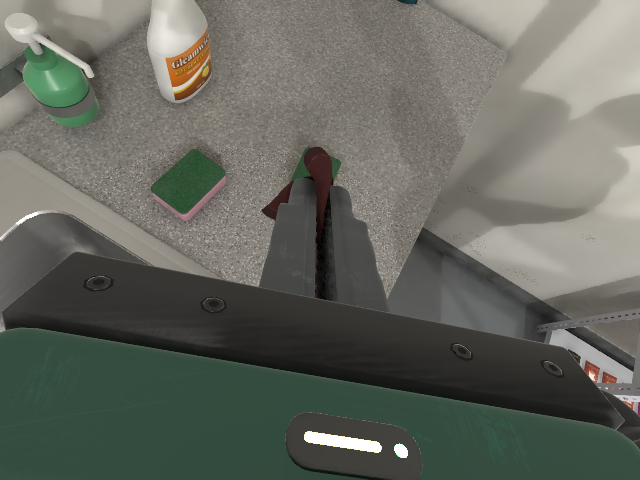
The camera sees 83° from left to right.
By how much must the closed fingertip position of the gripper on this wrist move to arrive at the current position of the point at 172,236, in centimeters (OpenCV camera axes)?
(-21.6, 1.3, 34.7)

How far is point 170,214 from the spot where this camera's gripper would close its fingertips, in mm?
422

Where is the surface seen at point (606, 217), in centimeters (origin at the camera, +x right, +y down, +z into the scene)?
(85.5, -6.7, 107.5)

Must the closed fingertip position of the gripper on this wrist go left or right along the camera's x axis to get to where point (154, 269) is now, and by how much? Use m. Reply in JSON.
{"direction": "left", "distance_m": 0.032}

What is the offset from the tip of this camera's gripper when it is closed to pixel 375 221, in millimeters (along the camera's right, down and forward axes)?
(95, -13, 424)

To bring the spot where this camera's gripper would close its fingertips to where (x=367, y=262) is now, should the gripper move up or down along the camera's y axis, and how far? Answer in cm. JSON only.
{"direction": "down", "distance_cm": 2.6}

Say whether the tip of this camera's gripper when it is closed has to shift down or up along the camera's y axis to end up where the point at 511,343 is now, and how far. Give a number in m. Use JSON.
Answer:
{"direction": "down", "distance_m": 0.042}

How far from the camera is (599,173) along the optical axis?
97.5 centimetres

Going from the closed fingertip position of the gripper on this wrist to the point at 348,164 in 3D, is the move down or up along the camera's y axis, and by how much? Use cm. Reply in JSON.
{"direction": "up", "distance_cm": 11.5}

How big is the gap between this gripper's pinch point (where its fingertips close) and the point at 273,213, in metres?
0.058

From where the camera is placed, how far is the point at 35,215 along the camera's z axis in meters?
0.504

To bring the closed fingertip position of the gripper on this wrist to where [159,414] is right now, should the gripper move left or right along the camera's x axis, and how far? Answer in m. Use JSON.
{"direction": "left", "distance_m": 0.019}

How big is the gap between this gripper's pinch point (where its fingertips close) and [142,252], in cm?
41.4

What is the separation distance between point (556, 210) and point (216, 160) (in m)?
1.079

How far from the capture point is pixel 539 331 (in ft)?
5.239

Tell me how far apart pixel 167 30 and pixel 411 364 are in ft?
1.880

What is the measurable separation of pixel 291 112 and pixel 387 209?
0.246 meters

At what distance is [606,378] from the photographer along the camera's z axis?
148.8cm

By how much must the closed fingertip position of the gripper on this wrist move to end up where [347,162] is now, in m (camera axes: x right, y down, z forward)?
(0.050, -0.119, 0.454)

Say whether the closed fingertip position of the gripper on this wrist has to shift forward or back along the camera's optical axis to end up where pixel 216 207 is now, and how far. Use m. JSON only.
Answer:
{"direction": "forward", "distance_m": 0.376}
